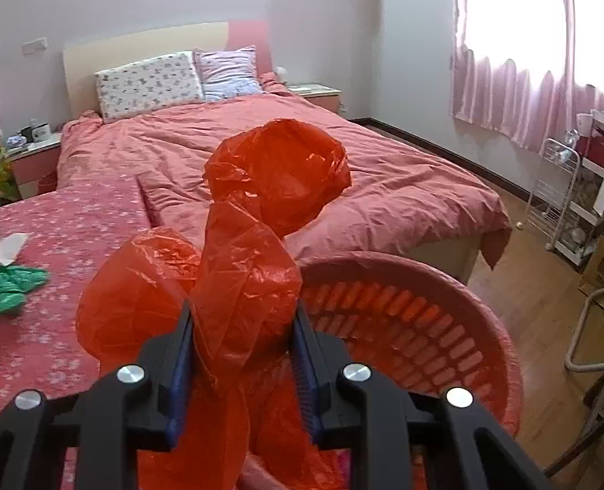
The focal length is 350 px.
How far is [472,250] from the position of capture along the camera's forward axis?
4.023 feet

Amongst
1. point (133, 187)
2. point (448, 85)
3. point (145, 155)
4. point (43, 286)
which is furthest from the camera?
point (448, 85)

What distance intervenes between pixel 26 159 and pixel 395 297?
2.21 m

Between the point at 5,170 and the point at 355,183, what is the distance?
2.27 metres

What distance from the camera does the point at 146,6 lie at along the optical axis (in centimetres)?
179.2

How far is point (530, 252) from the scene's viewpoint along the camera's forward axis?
1598 mm

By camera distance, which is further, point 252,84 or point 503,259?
point 252,84

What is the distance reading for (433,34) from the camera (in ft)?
7.32

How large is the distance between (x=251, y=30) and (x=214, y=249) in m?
2.65

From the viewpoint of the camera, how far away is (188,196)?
100.8 centimetres

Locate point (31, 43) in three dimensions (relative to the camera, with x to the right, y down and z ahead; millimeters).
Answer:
(-1746, -1354, 1483)

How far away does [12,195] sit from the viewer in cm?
177.5

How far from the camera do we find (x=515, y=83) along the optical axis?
5.851 feet

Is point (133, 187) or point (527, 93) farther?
point (527, 93)

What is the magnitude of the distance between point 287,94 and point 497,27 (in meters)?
1.59

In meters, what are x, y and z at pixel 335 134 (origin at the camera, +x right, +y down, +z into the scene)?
(0.160, -0.492, 1.509)

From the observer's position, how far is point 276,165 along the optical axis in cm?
13.2

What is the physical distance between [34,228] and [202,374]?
1.494ft

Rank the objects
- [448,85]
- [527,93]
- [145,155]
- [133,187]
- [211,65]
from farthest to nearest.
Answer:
1. [448,85]
2. [211,65]
3. [527,93]
4. [145,155]
5. [133,187]

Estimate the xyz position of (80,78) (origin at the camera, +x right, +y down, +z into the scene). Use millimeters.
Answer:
(-1422, -1106, 1741)

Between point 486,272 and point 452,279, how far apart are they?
135.2 cm

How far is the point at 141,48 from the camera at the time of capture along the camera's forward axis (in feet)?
6.12
